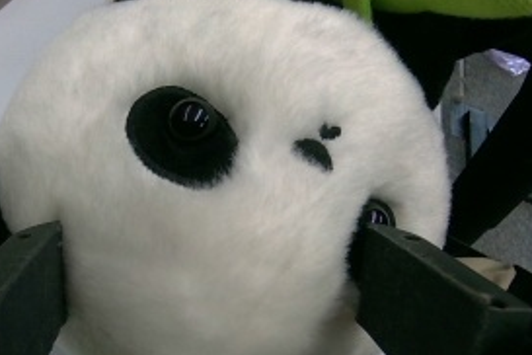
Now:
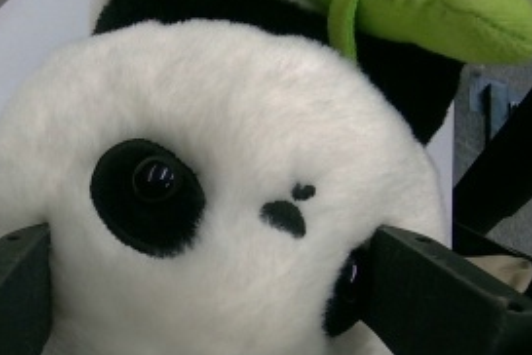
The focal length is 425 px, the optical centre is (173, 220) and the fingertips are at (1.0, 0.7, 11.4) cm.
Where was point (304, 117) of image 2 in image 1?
[331, 63]
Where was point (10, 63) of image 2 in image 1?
[19, 51]
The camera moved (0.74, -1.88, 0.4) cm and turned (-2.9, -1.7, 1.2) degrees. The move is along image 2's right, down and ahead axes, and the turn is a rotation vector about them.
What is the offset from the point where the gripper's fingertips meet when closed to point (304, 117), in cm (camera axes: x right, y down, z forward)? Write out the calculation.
Match in image 1: (331, 63)
Lens distortion: small
With the camera's turn undone = (331, 63) rotated by (2.9, 1.7, -1.2) degrees = (345, 33)
Shift in y = 33 − 117 = -84 px
Pixels from centre = 33 − 220 = -187 px
Depth = (focal length × move down − pixels from centre × move ahead) / shift = (425 × (-1.88) − (-187) × 0.4) / (-84) = (-799 − (-74.8)) / (-84) = -724.2 / (-84) = 8.6 cm
Right of the camera = (x − centre x) × depth / focal length = (304 − 173) × 8.6 / 425 = 2.7 cm
Down from the camera = (y − centre y) × depth / focal length = (117 − 220) × 8.6 / 425 = -2.1 cm
Offset = (right, down, depth) − fingertips = (2.7, -2.1, 8.6) − (1.0, 0.7, 11.4) = (1.7, -2.8, -2.8) cm
If I closed now, would that point be between the fingertips? no
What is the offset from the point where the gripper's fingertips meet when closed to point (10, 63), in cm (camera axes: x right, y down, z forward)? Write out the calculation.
Match in image 1: (19, 51)
Lens distortion: small
With the camera's turn undone = (19, 51) rotated by (2.9, 1.7, -1.2) degrees = (26, 31)
Shift in y = 31 − 63 = -32 px
Pixels from centre = 31 − 220 = -189 px
Depth = (focal length × move down − pixels from centre × move ahead) / shift = (425 × (-1.88) − (-189) × 0.4) / (-32) = (-799 − (-75.6)) / (-32) = -723.4 / (-32) = 22.6 cm
Right of the camera = (x − centre x) × depth / focal length = (10 − 173) × 22.6 / 425 = -8.7 cm
Down from the camera = (y − centre y) × depth / focal length = (63 − 220) × 22.6 / 425 = -8.3 cm
Offset = (right, down, depth) − fingertips = (-8.7, -8.3, 22.6) − (1.0, 0.7, 11.4) = (-9.7, -9.0, 11.2) cm
If I closed now, would that point be between the fingertips? no
